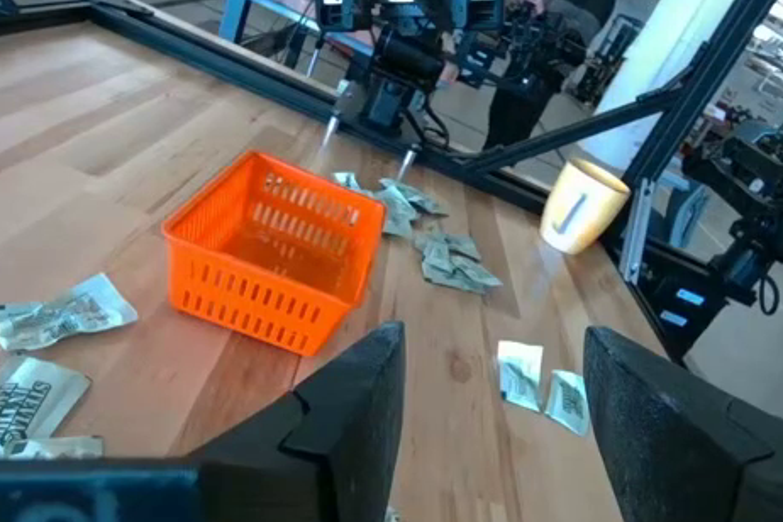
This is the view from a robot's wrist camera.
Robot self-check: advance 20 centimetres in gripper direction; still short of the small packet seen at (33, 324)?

no

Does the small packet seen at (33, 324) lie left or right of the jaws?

left

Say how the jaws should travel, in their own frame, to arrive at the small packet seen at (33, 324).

22.1 centimetres left; 6.8 centimetres down; 14.7 centimetres forward

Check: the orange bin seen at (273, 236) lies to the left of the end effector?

yes

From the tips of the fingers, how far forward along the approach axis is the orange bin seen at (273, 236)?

31.4 centimetres

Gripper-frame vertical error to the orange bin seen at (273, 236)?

7.4 centimetres down

